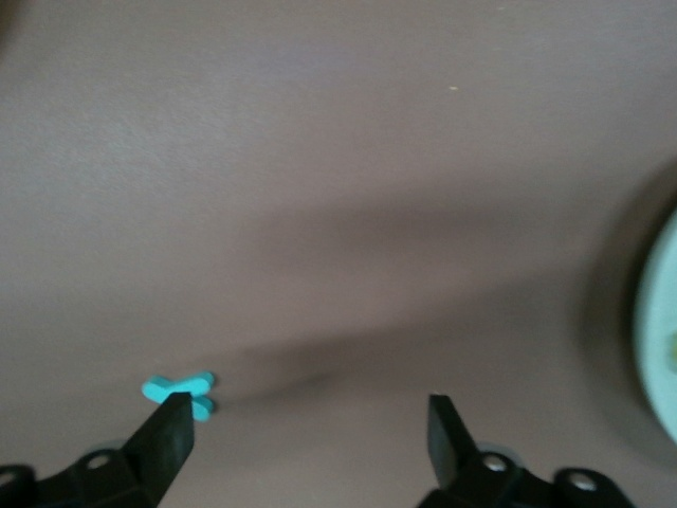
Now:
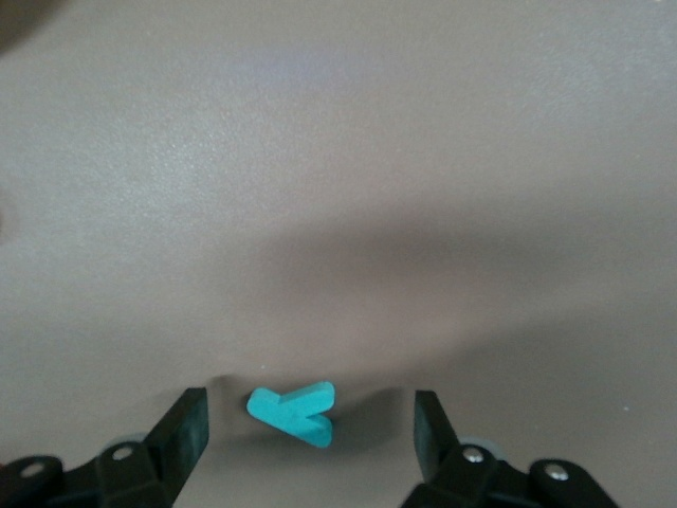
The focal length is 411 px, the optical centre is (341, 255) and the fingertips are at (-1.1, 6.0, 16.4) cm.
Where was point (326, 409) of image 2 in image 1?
[204, 393]
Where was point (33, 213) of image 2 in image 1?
out of view
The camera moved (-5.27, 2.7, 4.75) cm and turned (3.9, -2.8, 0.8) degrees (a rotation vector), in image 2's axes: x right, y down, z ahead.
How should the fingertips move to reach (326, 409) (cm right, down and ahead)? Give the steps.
Match in image 1: (204, 393)
Lens distortion: small
Corrected for the turn = (204, 393) rotated by (-3.9, 2.8, -0.8) degrees = (225, 424)
Parallax in x = 225 - 326 = -101 px
Pixels from centre = 225 - 341 = -116 px
Depth = (focal length * move right - pixels from centre * move ahead) / parallax = (411 * (-5.27) - (-116) * 4.75) / (-101) = (-2165.97 - (-551)) / (-101) = -1614.97 / (-101) = 16.0 cm
Right of the camera = (x - centre x) * depth / focal length = (326 - 341) * 16.0 / 411 = -0.6 cm
Down from the camera = (y - centre y) * depth / focal length = (409 - 255) * 16.0 / 411 = 6.0 cm
From the fingertips = (right, down, depth) - fingertips = (-0.6, 6.0, 16.0) - (-1.1, 6.0, 16.4) = (0.5, 0.0, -0.4) cm
Is that point where the fingertips would close? yes
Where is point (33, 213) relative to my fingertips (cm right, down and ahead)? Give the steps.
Match in image 1: out of view, so can't triangulate
Estimated depth ~ 15.5 cm
Right of the camera ~ -11.8 cm
Down from the camera ~ -1.6 cm
From the fingertips = (right, down, depth) - fingertips = (-11.8, -1.6, 15.5) - (-1.1, 6.0, 16.4) = (-10.7, -7.6, -0.9) cm
Is that point where the fingertips would close? no
